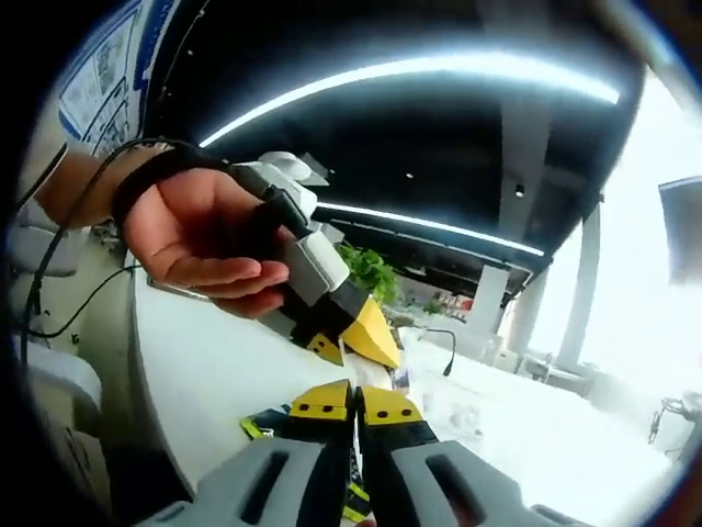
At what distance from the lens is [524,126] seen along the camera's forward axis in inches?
59.39

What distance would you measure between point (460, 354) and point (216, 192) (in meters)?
1.25

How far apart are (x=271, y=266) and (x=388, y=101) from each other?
2.64m

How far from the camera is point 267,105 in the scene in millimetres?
2256

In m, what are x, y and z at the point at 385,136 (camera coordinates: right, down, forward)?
(0.264, -1.692, 2.583)

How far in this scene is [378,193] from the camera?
3.97 m

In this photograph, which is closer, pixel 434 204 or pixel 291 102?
pixel 291 102

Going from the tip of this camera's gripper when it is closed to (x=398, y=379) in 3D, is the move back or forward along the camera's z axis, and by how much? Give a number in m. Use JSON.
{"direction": "forward", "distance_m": 0.024}

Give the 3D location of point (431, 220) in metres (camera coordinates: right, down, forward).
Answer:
(1.237, -0.936, 4.111)

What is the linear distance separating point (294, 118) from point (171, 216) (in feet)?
11.34

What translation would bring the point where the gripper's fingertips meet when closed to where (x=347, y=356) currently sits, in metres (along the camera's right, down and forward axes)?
(-0.023, 0.000, 0.015)

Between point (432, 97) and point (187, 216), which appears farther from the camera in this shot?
point (432, 97)

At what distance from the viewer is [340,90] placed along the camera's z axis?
2029 millimetres

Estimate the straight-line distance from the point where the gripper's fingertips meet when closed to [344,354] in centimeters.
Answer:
2.8

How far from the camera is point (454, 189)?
9.985ft

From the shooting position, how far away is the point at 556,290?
2688 mm

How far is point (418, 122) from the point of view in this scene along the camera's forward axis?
2.16 metres

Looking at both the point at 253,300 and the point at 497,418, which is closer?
the point at 253,300

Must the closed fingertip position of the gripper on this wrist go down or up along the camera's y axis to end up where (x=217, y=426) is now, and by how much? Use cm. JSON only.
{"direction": "down", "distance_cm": 6.8}

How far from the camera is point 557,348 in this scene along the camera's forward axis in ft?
6.36

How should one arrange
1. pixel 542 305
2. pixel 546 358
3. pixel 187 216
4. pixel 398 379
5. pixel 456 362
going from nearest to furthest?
pixel 187 216, pixel 398 379, pixel 456 362, pixel 546 358, pixel 542 305

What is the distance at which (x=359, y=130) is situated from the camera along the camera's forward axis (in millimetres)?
2615

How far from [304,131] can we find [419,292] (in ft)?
14.15

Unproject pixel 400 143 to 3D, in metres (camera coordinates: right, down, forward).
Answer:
(0.457, -1.608, 2.597)

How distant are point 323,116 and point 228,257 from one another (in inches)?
124.65

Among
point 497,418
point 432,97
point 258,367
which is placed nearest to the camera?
point 258,367

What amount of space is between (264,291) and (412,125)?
2754 millimetres
